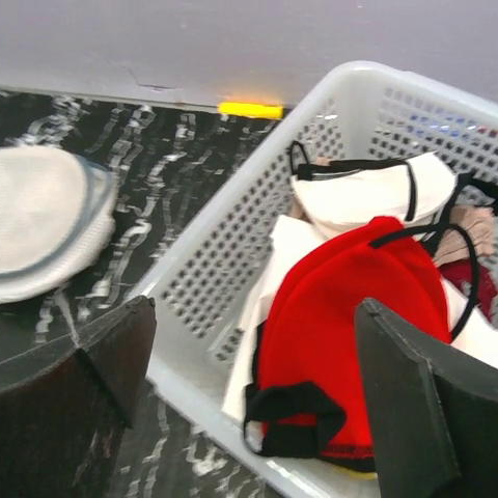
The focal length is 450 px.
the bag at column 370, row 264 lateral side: right
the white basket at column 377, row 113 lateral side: right
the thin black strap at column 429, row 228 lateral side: right
